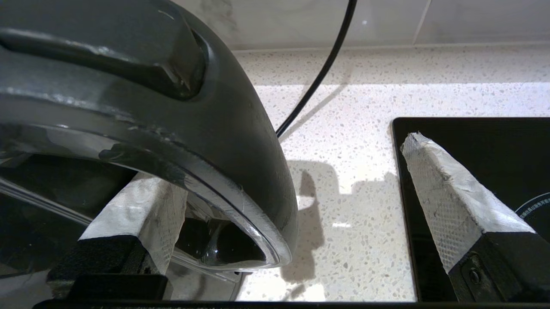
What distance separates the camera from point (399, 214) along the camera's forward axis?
262 millimetres

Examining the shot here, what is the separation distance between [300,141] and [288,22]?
0.427 feet

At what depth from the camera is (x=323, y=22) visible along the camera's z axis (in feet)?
0.975

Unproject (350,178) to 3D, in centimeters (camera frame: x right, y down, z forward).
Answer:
(7.8, 2.1, 28.6)

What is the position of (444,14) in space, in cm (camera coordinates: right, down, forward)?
(17.0, -14.4, 27.8)

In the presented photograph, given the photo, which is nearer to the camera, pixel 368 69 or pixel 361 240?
pixel 361 240

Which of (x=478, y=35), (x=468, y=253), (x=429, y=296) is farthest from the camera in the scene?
(x=478, y=35)

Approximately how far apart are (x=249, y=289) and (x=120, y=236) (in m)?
0.195

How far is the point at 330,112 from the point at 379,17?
0.359ft

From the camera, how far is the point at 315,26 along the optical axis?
303 mm

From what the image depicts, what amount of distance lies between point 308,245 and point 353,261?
0.041 metres

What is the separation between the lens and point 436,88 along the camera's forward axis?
12.85 inches

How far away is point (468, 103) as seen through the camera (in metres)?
0.312

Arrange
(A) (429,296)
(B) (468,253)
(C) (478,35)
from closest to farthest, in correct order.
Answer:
(B) (468,253) → (A) (429,296) → (C) (478,35)

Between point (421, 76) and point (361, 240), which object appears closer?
point (361, 240)

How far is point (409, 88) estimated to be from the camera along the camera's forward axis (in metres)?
0.331

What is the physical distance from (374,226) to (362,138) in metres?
0.097

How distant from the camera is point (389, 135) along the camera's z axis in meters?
0.304

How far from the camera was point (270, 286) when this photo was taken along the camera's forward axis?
24.4 cm

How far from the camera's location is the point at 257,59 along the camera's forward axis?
0.342 m

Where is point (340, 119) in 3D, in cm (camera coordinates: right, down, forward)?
(7.6, -4.5, 32.4)

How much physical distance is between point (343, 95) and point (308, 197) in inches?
5.42

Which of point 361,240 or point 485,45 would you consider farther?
point 485,45
